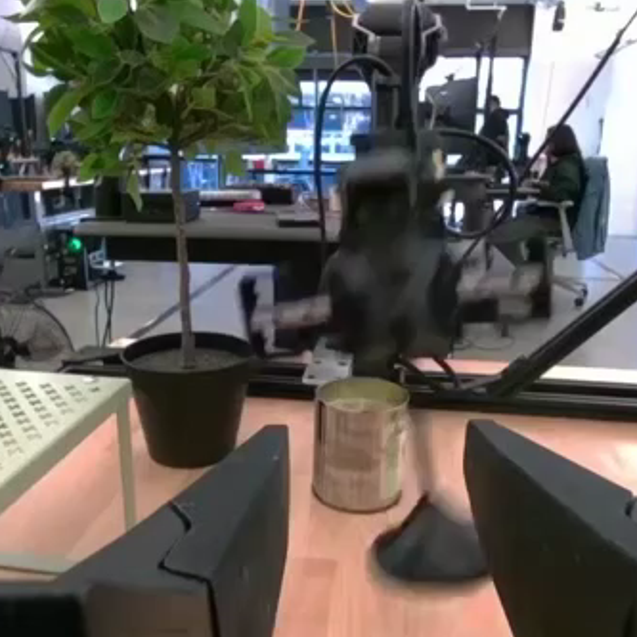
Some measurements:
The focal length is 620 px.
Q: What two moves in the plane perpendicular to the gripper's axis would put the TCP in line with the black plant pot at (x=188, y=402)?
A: 11.9 centimeters left and 17.9 centimeters down.
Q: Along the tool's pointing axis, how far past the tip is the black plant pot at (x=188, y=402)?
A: Around 37.9 centimeters.
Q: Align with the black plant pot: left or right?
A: Left.
